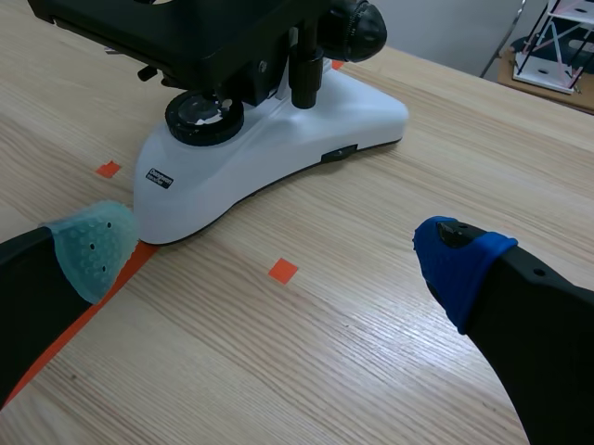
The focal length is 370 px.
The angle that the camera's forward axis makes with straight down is 35°.
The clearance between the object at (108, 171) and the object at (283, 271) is 7.7 in.
